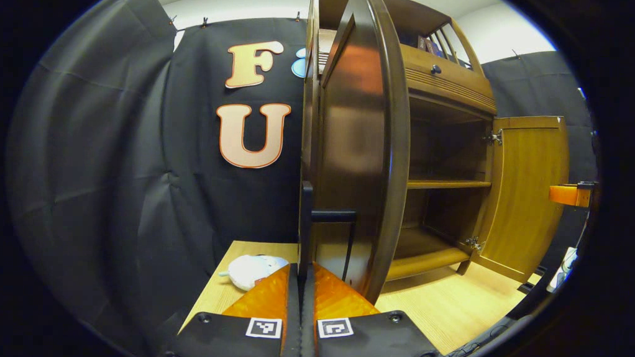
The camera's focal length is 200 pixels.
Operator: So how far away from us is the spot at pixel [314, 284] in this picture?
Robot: 10.5 cm.
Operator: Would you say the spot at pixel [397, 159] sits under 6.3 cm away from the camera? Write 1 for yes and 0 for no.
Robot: 0
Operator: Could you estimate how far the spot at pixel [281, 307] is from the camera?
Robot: 7.7 cm.
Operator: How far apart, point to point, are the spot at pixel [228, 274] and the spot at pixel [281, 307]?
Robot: 48.6 cm.
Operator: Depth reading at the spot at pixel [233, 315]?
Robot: 6.5 cm.
